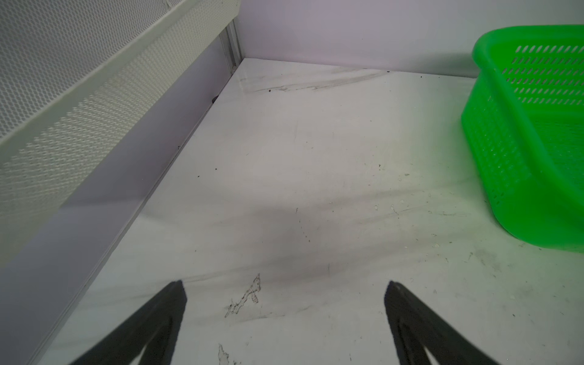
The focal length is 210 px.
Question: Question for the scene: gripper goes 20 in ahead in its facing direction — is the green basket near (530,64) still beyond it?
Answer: no

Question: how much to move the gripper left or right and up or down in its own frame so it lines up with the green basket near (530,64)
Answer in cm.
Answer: 32.1 right / 9.4 up

